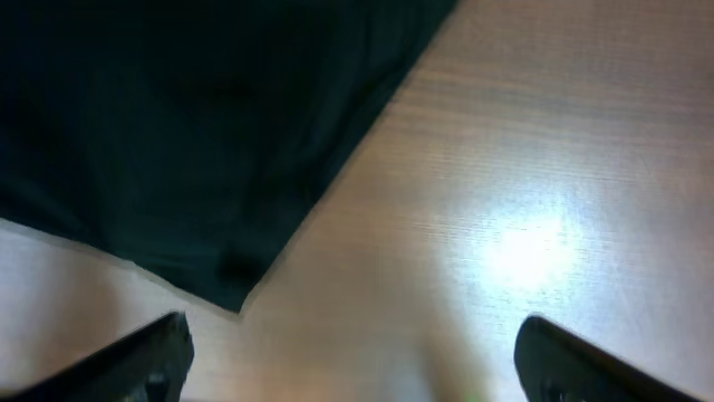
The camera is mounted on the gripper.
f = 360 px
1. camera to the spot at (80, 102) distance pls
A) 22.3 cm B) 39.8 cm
A
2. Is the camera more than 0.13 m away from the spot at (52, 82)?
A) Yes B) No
A
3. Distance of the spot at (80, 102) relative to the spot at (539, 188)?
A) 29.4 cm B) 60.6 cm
A
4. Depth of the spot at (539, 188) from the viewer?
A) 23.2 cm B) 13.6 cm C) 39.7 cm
A
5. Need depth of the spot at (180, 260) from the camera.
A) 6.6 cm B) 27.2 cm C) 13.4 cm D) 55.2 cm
B
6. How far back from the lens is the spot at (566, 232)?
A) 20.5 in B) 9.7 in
B
